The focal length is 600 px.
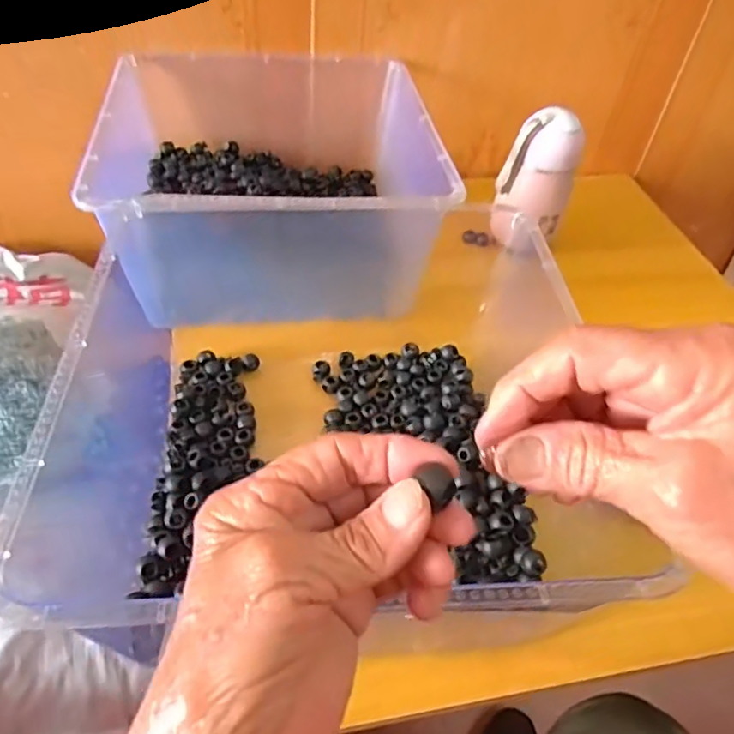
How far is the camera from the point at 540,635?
373 millimetres

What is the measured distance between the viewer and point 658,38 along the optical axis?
684 mm

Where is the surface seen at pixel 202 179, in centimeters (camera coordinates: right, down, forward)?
(-17.2, -19.7, 62.9)

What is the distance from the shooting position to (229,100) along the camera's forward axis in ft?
2.200

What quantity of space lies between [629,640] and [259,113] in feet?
2.056

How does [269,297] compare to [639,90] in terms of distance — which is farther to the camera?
[639,90]

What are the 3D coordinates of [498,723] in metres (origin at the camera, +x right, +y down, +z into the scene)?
(0.171, 0.462, 0.776)

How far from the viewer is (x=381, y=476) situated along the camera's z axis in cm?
21.3

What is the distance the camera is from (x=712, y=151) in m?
0.842

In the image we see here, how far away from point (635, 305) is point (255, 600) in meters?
0.644

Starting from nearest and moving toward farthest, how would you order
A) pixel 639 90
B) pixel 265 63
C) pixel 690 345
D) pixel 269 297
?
pixel 690 345 < pixel 269 297 < pixel 265 63 < pixel 639 90

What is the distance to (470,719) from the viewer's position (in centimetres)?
77.8

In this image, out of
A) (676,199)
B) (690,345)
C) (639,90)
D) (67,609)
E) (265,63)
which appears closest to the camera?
(690,345)

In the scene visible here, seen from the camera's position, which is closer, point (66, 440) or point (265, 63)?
point (66, 440)

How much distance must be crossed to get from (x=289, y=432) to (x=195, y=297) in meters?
0.144

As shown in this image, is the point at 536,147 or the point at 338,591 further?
the point at 536,147

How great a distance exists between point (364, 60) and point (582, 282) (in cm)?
36.1

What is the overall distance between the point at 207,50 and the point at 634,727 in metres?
0.714

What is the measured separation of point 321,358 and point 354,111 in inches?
13.47

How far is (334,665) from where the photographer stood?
0.636 feet

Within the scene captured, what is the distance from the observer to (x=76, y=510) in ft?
1.604

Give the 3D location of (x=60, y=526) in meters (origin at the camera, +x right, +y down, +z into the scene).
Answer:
(-0.244, 0.127, 0.477)

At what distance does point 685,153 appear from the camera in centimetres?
83.9
